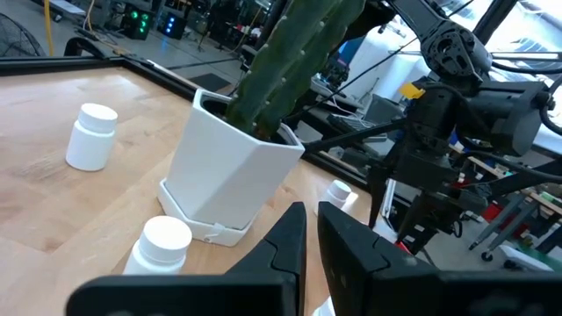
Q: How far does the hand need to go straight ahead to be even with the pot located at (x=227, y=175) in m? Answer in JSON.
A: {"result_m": 0.165}
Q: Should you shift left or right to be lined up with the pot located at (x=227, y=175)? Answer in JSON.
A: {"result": "left"}
